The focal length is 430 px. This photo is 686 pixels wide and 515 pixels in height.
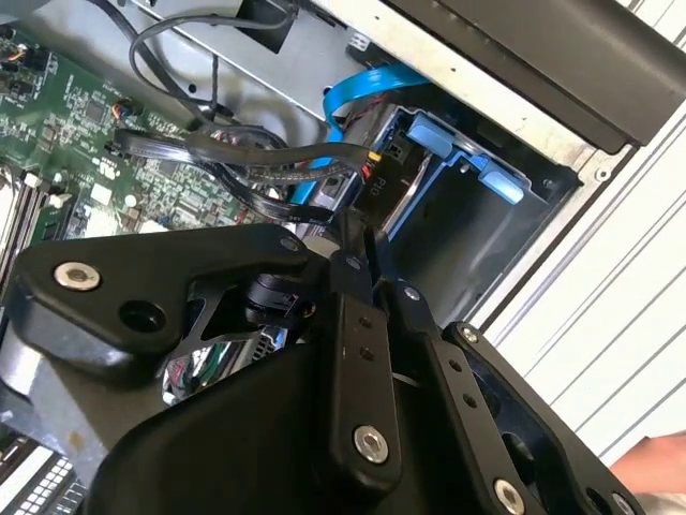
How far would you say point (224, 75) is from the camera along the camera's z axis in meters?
0.286

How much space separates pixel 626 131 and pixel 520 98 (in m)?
0.036

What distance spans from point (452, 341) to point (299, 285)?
0.145 feet

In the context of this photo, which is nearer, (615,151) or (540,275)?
(615,151)

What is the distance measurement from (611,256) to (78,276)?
1.156ft

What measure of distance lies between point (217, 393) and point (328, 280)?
0.149 ft

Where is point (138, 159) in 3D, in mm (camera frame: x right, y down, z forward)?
(-143, -68, 299)

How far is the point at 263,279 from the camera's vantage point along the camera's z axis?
10.5 centimetres

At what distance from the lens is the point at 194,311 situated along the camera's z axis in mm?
94

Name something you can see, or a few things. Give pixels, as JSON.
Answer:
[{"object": "blue ribbon cable", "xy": [370, 87]}]

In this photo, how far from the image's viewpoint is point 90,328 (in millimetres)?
65

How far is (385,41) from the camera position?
0.131 m

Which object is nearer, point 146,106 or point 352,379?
point 352,379

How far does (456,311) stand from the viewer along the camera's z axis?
19.0 cm

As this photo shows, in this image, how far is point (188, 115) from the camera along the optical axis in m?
0.295

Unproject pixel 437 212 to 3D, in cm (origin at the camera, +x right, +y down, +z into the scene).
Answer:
(6.4, -2.8, 28.3)

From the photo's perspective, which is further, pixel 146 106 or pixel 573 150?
pixel 146 106

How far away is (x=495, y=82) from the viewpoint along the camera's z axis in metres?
0.134
